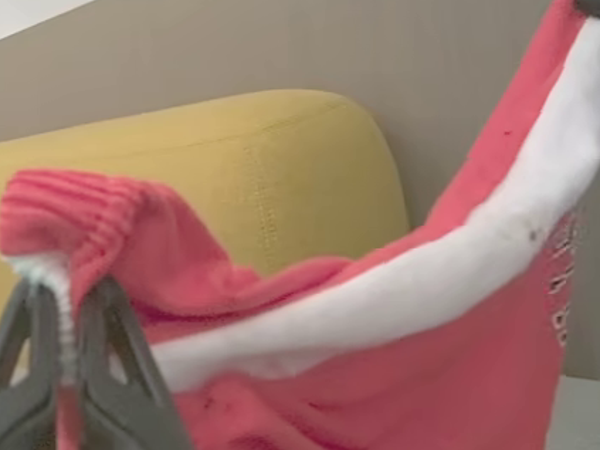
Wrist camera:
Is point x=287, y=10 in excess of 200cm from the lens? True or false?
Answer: false
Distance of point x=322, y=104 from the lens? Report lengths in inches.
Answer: That's 35.3in.
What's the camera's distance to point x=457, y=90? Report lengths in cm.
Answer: 94.7cm from the camera.
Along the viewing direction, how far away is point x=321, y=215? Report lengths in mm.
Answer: 825mm or so.
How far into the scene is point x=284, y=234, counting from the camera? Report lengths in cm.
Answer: That's 78.7cm.
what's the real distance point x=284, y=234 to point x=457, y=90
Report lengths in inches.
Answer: 12.2in
